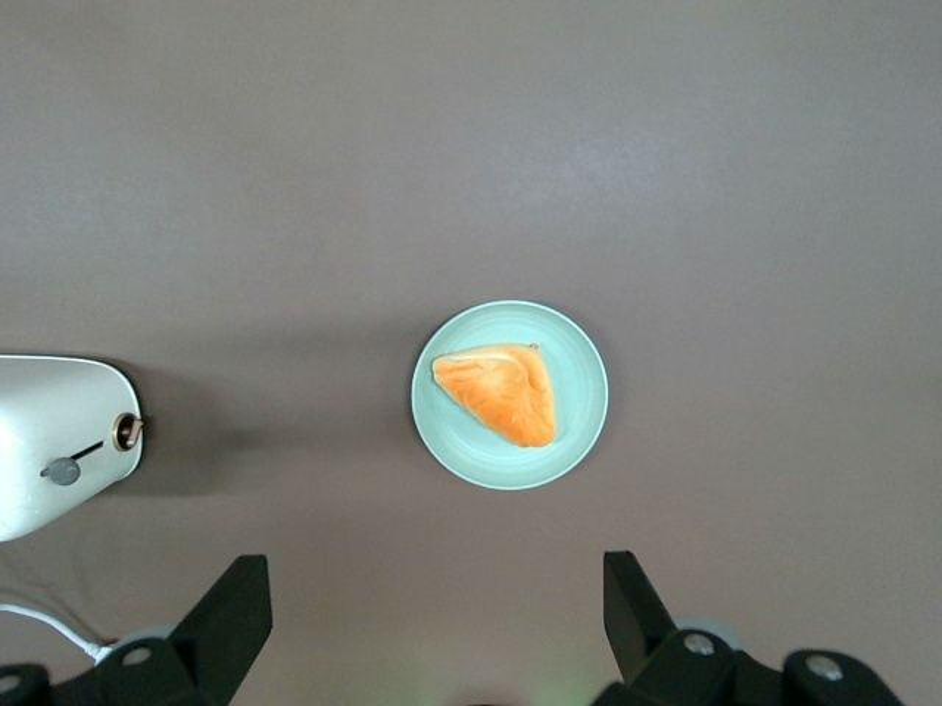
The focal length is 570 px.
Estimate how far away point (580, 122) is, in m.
0.55
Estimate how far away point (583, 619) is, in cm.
65.3
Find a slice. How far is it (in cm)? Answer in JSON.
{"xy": [502, 383], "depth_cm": 55.6}
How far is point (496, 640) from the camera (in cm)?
66.0
